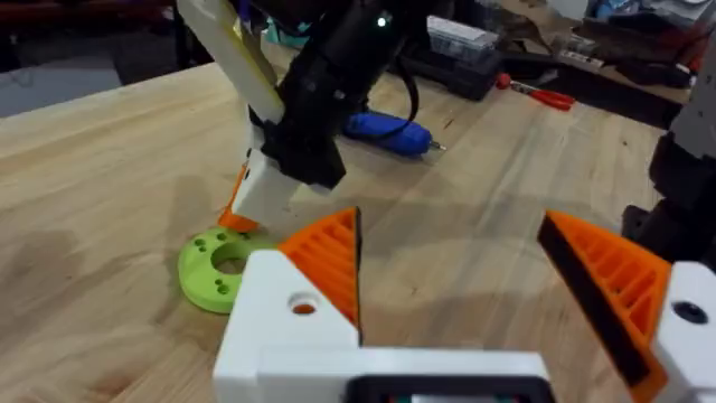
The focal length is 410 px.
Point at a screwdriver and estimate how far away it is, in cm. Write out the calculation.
Position in the image: (369, 124)
Edges: (391, 150), (401, 118)
Size in pixels = sqrt((401 - 391)^2 + (150 - 118)^2) = 34 px
Physical size: about 4.5 cm
Distance = focal length * physical size / size in pixels = 410 * 4.5 / 34 = 54.3 cm
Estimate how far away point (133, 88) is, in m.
0.62
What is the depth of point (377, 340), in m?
0.33
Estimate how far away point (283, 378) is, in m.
0.11
